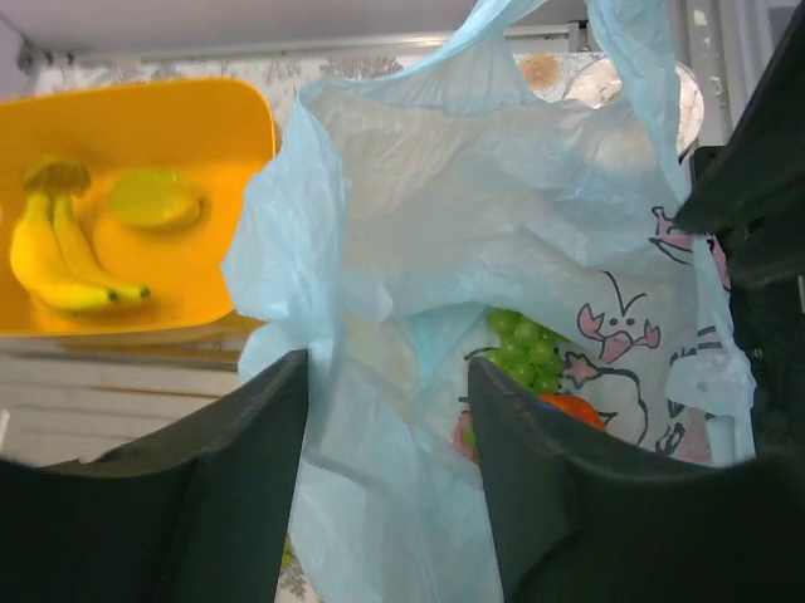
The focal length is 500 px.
Relative to the gripper, how far over to the left or right is the yellow tub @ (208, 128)? -> 172 millimeters to the left
Along the line the hand is pointing, how far ahead of the fingertips does the yellow tub lie? -> 334 millimeters
